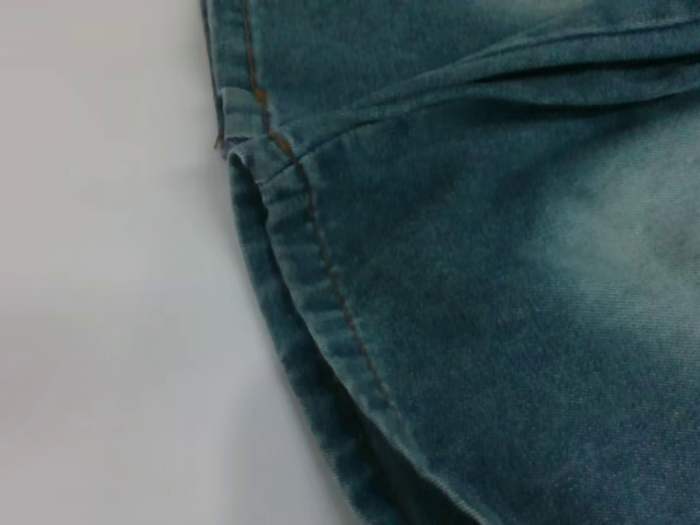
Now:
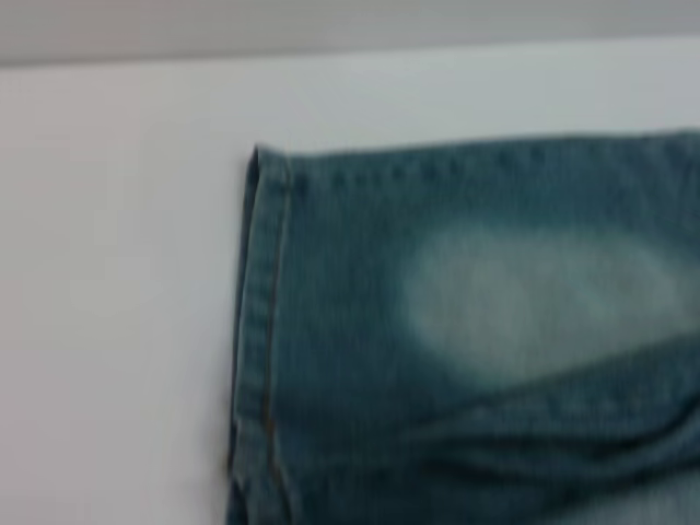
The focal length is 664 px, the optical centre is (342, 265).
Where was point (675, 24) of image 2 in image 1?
out of view
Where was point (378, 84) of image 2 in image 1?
out of view
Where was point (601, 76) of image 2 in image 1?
out of view
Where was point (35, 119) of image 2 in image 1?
out of view
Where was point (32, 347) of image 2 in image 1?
out of view
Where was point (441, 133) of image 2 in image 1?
out of view
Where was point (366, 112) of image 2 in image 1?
out of view
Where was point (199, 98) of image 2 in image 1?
out of view
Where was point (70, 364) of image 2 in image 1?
[25, 41]
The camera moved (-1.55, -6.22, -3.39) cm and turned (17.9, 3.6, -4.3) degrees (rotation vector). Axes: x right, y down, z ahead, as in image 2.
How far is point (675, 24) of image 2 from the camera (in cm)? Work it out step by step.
In image 1: out of view, so can't triangulate
Depth ~ 45.7 cm
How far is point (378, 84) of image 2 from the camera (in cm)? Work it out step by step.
In image 1: out of view, so can't triangulate
Depth ~ 42.9 cm
